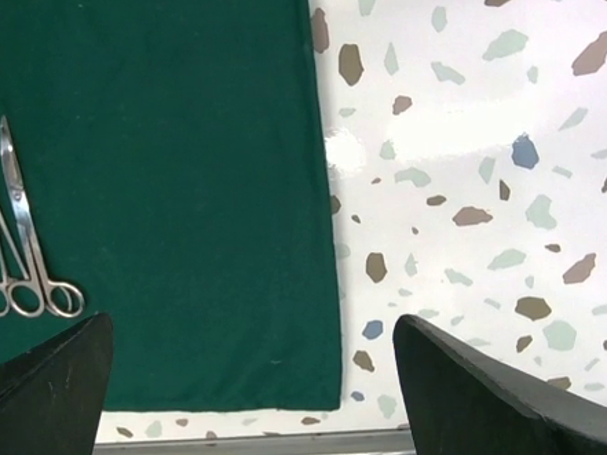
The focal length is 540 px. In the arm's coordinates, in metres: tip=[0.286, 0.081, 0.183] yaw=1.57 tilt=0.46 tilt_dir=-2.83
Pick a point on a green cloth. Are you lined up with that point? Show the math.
Green cloth: pixel (141, 51)
Spot straight below the gripper: (301, 165)
Gap right in the image ≈ -0.086 m
Gap up in the image ≈ 0.060 m
Image right, in the arm's axes = (cos(yaw), sin(yaw)) = (cos(1.57), sin(1.57)) = (0.001, 1.000)
Image up, in the arm's axes = (-sin(yaw), cos(yaw)) = (-1.000, 0.001)
Move = gap right × image right + gap up × image up = -0.086 × (0.001, 1.000) + 0.060 × (-1.000, 0.001) = (-0.060, -0.086) m
New position = tip + move = (0.286, 0.081) + (-0.060, -0.086) = (0.226, -0.005) m
Distance to move = √((-0.060)² + (-0.086)²) = 0.105 m
Lined up (within 0.02 m)? 0.105 ≥ 0.02, so no
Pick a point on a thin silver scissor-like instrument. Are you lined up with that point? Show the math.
Thin silver scissor-like instrument: pixel (55, 297)
Spot straight below the gripper: (301, 165)
Gap right in the image ≈ -0.163 m
Gap up in the image ≈ -0.096 m
Image right, in the arm's axes = (cos(yaw), sin(yaw)) = (cos(1.57), sin(1.57)) = (0.001, 1.000)
Image up, in the arm's axes = (-sin(yaw), cos(yaw)) = (-1.000, 0.001)
Move = gap right × image right + gap up × image up = -0.163 × (0.001, 1.000) + (-0.096) × (-1.000, 0.001) = (0.096, -0.163) m
New position = tip + move = (0.286, 0.081) + (0.096, -0.163) = (0.382, -0.082) m
Distance to move = √(0.096² + (-0.163)²) = 0.189 m
Lined up (within 0.02 m)? 0.189 ≥ 0.02, so no
